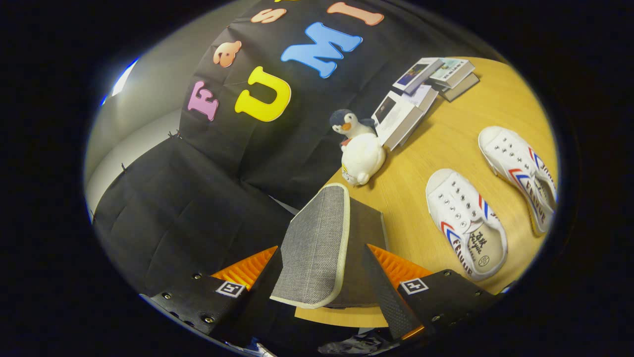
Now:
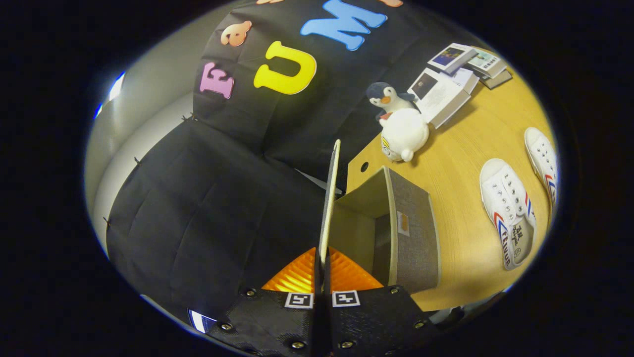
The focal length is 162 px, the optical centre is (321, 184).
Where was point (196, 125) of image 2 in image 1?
[180, 143]
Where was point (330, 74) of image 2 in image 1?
[303, 101]
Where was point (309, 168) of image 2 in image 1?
[282, 195]
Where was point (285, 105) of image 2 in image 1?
[261, 131]
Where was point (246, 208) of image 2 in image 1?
[219, 227]
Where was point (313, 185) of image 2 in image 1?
[285, 211]
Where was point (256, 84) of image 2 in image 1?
[237, 109]
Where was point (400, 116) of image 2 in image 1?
[358, 140]
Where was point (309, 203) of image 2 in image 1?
[279, 227]
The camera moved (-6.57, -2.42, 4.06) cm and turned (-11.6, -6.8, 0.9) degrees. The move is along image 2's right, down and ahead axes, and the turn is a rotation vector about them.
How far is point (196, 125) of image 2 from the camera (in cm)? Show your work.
Match in image 1: (180, 143)
Lens distortion: too large to triangulate
Estimated depth ≈ 84.0 cm
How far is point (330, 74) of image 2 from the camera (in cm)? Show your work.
Match in image 1: (303, 101)
Lens distortion: too large to triangulate
Estimated depth ≈ 58.4 cm
